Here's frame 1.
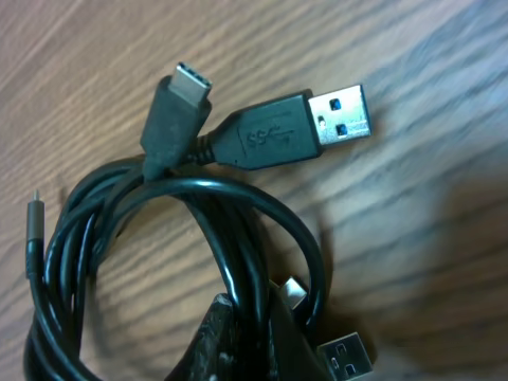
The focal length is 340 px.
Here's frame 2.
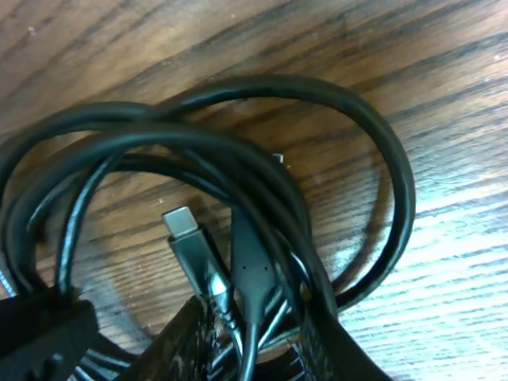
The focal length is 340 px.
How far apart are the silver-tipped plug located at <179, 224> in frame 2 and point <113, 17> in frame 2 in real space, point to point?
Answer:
5.5 cm.
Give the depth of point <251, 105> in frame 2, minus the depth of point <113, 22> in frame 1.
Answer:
-7.0 cm.
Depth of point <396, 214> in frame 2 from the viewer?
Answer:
8.9 cm.
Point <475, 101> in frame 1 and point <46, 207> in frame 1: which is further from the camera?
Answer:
Point <46, 207> in frame 1.
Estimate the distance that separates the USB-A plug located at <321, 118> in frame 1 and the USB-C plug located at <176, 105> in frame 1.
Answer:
3.9 cm.
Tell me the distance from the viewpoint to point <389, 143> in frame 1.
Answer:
9.5 cm.
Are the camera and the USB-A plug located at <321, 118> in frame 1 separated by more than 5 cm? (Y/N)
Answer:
Y.
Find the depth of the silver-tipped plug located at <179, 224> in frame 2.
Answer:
9.3 cm.
